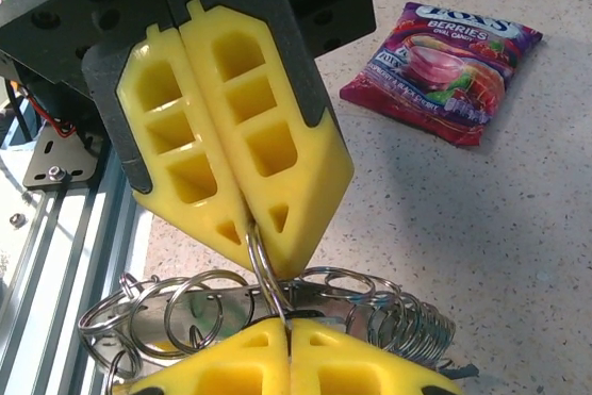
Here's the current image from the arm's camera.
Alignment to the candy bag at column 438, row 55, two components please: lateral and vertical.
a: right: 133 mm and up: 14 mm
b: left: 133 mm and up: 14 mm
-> a
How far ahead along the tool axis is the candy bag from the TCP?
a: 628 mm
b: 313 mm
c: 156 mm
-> b
